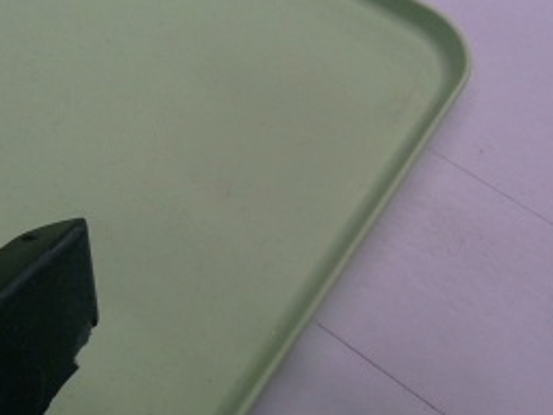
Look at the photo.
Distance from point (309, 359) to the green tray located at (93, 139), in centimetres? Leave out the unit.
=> 12.4
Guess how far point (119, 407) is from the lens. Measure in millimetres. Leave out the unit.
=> 158
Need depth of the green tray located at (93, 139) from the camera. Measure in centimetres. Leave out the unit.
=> 19.6
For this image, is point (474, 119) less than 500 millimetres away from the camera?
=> yes
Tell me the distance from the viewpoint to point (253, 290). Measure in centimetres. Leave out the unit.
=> 17.7
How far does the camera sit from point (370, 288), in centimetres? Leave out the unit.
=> 18.1
